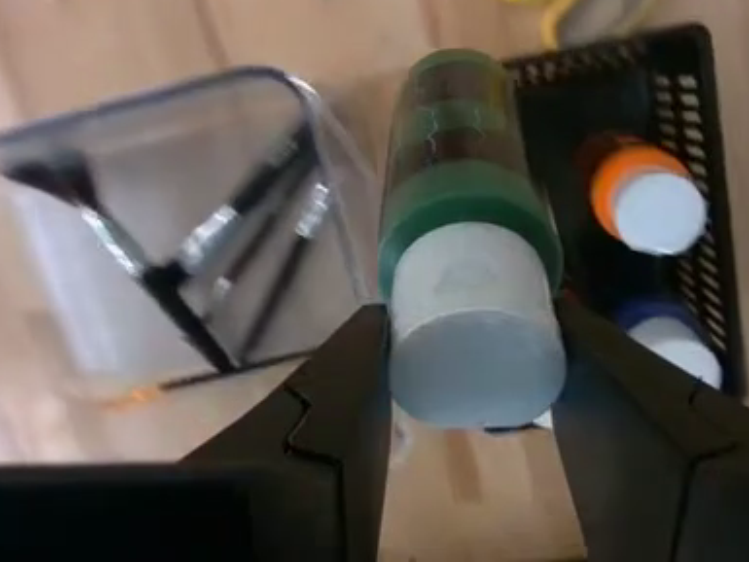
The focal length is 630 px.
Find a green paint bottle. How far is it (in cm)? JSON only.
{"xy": [471, 261], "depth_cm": 9.4}
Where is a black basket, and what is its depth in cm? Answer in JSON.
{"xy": [631, 86], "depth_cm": 27.7}
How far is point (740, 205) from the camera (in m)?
0.29
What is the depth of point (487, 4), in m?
0.28
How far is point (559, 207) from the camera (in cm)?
29.7
